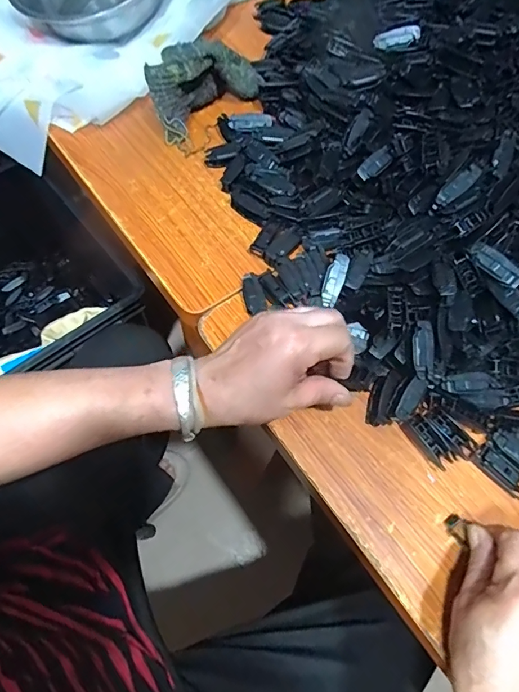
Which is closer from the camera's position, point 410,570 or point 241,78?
point 410,570

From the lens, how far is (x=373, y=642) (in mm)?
437

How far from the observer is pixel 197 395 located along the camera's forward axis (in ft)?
1.015

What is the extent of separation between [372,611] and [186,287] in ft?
1.241

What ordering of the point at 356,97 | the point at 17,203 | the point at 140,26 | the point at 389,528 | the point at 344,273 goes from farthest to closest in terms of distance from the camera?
the point at 17,203, the point at 140,26, the point at 356,97, the point at 344,273, the point at 389,528

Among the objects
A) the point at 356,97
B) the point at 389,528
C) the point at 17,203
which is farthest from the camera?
the point at 17,203

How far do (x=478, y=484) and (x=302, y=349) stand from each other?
0.652 feet

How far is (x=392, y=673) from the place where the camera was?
0.421m

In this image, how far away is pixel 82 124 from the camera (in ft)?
1.648

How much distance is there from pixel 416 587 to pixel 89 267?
0.947m

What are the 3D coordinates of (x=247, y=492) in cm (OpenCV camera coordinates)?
(-2.5, 29.7, 89.6)

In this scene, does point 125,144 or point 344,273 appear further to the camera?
point 125,144

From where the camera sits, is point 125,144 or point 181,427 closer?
point 181,427

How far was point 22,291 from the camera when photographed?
95.1 centimetres

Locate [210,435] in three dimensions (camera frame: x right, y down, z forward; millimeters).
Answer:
(-101, 186, 921)

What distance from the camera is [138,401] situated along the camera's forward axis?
30.4 cm

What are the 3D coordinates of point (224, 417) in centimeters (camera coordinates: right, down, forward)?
(-2.4, 5.0, 31.2)

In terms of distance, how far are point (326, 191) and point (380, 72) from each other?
0.540 ft

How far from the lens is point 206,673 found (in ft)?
1.357

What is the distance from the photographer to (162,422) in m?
0.312

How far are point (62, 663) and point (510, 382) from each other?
0.408 m

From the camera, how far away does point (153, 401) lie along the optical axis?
30.4 cm

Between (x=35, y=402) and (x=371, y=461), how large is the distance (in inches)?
10.33
